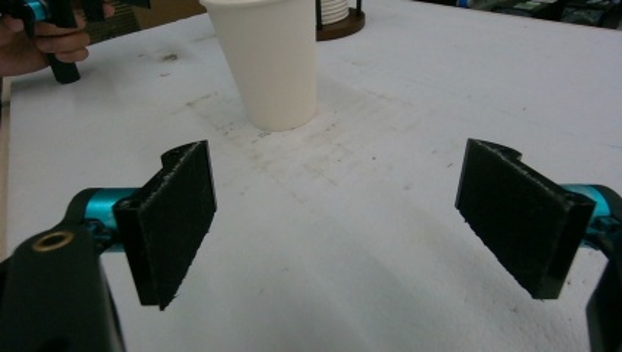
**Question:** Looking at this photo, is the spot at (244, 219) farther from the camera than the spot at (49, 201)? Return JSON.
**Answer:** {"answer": false}

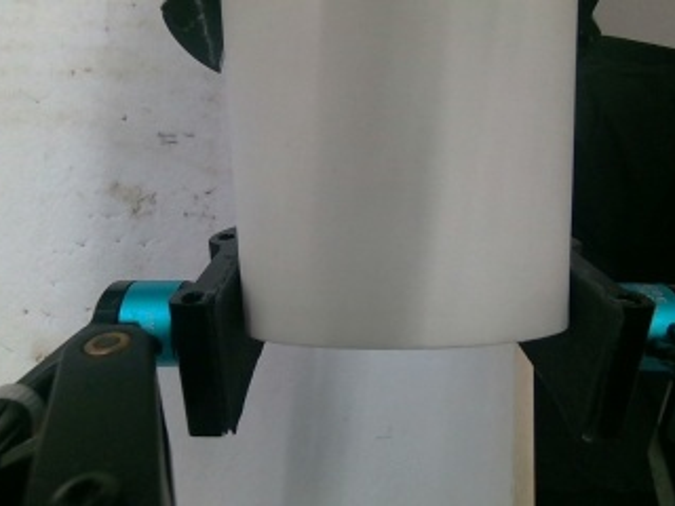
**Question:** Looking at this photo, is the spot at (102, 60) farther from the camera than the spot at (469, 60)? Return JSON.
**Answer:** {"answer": true}

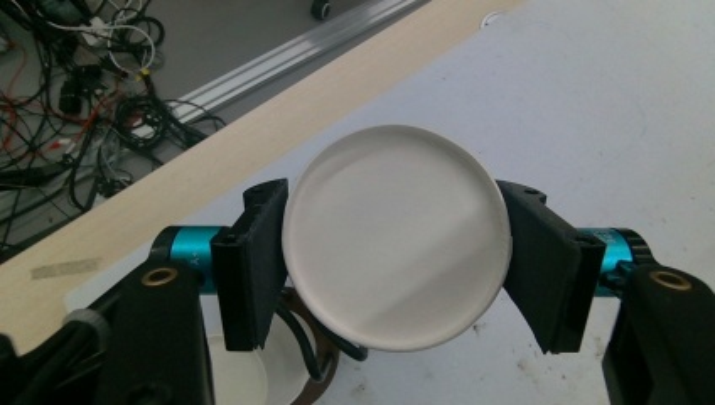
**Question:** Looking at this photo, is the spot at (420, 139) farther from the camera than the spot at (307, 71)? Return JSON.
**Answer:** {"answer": false}

